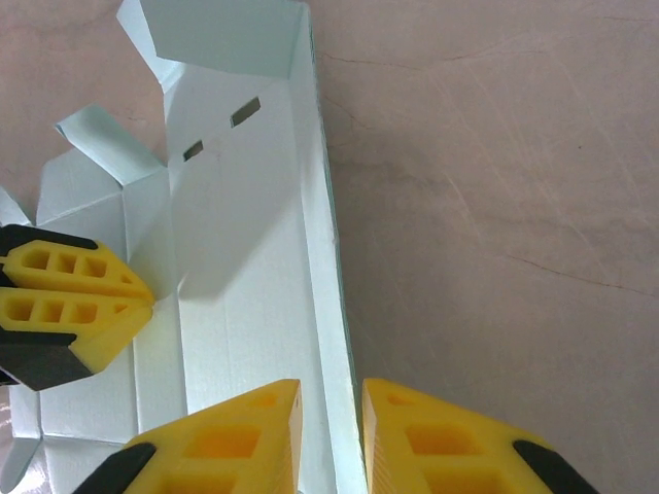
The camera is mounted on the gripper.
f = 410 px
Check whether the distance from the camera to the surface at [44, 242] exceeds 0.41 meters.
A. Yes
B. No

B

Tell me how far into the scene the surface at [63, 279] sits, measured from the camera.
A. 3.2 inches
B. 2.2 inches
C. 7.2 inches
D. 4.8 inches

C

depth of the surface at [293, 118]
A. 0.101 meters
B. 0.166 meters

B

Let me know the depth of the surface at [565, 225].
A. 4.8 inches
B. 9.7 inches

A

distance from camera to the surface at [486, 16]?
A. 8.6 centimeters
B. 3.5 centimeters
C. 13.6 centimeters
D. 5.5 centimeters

C

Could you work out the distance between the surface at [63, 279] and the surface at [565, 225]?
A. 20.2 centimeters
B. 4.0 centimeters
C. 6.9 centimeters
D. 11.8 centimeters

A

